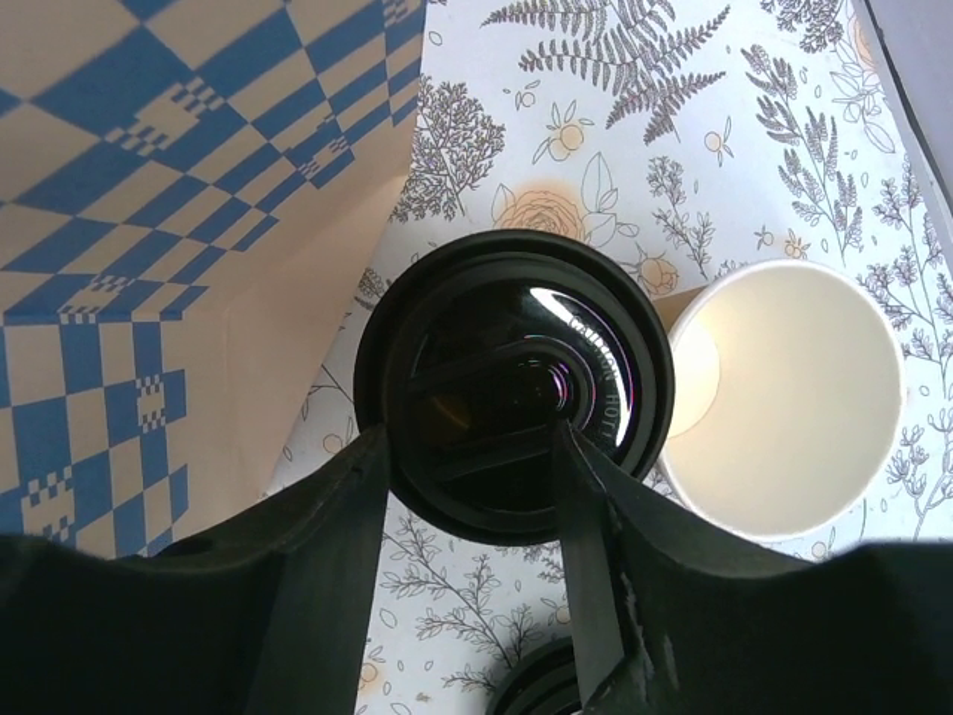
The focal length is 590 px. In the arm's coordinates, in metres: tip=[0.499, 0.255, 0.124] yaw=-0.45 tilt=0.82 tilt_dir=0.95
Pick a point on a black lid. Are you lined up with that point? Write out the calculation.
Black lid: pixel (511, 334)
Spot straight below the gripper: (469, 436)
Gap right in the picture ≈ 0.011 m
Gap up in the picture ≈ 0.026 m
Picture right, in the arm's axes = (cos(yaw), sin(yaw)) = (cos(-0.45), sin(-0.45)) = (0.900, -0.435)
Picture up, in the arm's axes = (-sin(yaw), cos(yaw)) = (0.435, 0.900)
Move = gap right * picture right + gap up * picture up = 0.011 * (0.900, -0.435) + 0.026 * (0.435, 0.900) = (0.021, 0.019) m
Target = tip + move = (0.499, 0.255) + (0.021, 0.019) = (0.520, 0.274) m
Distance to move = sqrt(0.021^2 + 0.019^2) = 0.028 m
Lined up (within 0.02 m)? 0.028 >= 0.02, so no
